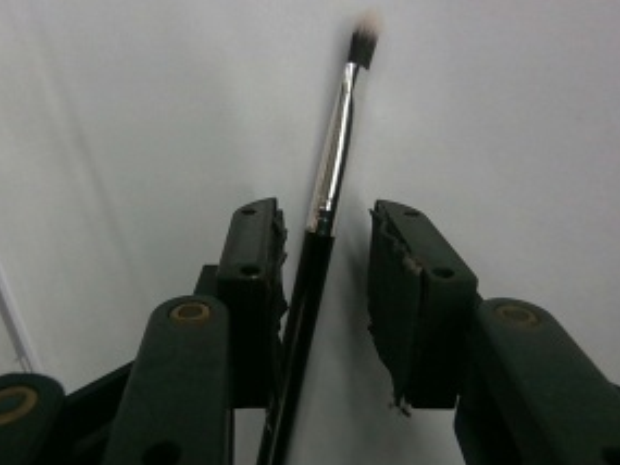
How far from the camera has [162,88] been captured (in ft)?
0.40

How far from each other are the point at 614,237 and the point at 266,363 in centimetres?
9.2

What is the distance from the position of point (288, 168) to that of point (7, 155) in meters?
0.08

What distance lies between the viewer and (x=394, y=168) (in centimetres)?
11.9

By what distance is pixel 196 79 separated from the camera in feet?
0.39

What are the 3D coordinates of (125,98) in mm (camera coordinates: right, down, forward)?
(-49, -35, 121)

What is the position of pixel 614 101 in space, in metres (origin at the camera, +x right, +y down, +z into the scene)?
(0.072, -0.031, 0.115)

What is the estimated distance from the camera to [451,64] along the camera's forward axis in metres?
0.12

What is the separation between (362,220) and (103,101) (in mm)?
75

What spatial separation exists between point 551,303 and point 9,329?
14.5 centimetres

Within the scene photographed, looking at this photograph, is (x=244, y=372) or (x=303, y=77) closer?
(x=244, y=372)

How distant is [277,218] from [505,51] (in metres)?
0.07

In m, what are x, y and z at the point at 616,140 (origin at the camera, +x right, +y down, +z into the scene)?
(0.073, -0.022, 0.116)

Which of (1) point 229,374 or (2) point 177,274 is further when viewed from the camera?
(2) point 177,274

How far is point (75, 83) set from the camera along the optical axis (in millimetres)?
122

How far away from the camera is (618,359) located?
121 mm

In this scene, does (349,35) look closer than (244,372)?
No

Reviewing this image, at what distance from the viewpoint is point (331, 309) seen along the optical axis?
4.87 inches

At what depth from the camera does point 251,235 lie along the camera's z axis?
3.42 inches

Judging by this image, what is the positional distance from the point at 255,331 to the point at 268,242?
0.66 inches

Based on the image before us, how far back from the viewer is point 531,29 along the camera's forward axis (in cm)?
11.4
